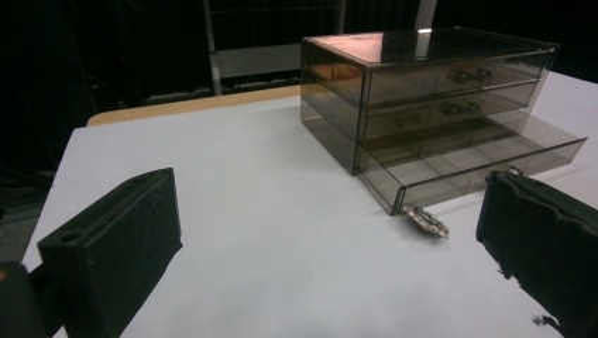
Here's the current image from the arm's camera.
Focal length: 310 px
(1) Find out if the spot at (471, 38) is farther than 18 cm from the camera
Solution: Yes
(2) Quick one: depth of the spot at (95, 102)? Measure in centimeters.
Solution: 130.7 cm
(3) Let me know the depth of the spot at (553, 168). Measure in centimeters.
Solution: 31.1 cm
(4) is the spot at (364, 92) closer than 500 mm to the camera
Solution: Yes
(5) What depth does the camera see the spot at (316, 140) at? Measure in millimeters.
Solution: 357 mm
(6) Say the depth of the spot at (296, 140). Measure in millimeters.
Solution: 357 mm
